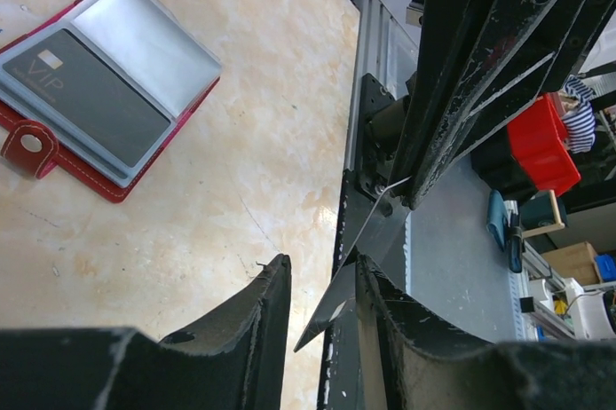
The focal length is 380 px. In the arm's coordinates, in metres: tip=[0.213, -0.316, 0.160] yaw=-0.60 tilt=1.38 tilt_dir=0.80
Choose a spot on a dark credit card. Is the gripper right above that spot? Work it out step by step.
Dark credit card: pixel (57, 68)
Where the gripper would land: (168, 316)
Error right in the picture ~ -0.103 m
Error up in the picture ~ 0.133 m
Picture right, in the arm's axes = (cos(yaw), sin(yaw)) = (cos(-0.60), sin(-0.60)) = (0.825, -0.565)
Picture up, in the arm's axes = (-sin(yaw), cos(yaw)) = (0.565, 0.825)
Move = error right * picture right + error up * picture up = -0.103 * (0.825, -0.565) + 0.133 * (0.565, 0.825) = (-0.010, 0.168) m
Goal = tip + move = (0.213, -0.316) + (-0.010, 0.168) = (0.203, -0.148) m
Distance to move = sqrt((-0.010)**2 + 0.168**2) = 0.168 m
Lined up (within 0.02 m)? 0.168 >= 0.02, so no
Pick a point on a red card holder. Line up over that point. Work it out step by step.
Red card holder: pixel (34, 151)
Where the gripper would land: (168, 316)
Error right in the picture ~ -0.098 m
Error up in the picture ~ 0.067 m
Picture right, in the arm's axes = (cos(yaw), sin(yaw)) = (cos(-0.60), sin(-0.60)) = (0.825, -0.565)
Picture up, in the arm's axes = (-sin(yaw), cos(yaw)) = (0.565, 0.825)
Move = error right * picture right + error up * picture up = -0.098 * (0.825, -0.565) + 0.067 * (0.565, 0.825) = (-0.043, 0.111) m
Goal = tip + move = (0.213, -0.316) + (-0.043, 0.111) = (0.170, -0.205) m
Distance to move = sqrt((-0.043)**2 + 0.111**2) = 0.119 m
Already lined up (within 0.02 m)? 0.119 >= 0.02, so no
